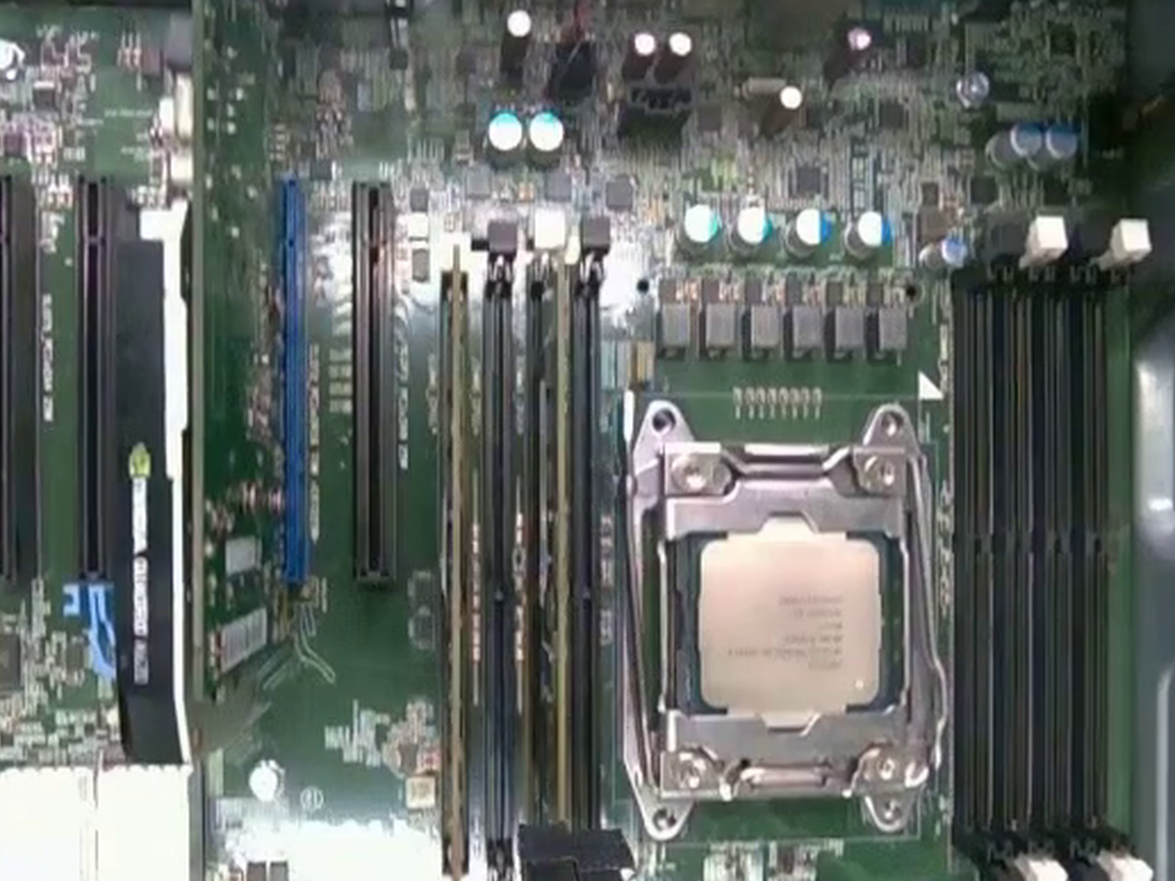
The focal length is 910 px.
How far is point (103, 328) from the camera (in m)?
0.20
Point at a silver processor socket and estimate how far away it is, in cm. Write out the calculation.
Position in the image: (779, 620)
Endpoints: (790, 522), (790, 725)
Size in the image = 725 - 522 = 203 px
Physical size ≈ 4.7 cm
Depth = focal length · physical size / size in the image = 910 · 4.7 / 203 = 21.1 cm
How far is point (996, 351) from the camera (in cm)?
21.8
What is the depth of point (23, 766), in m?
0.20
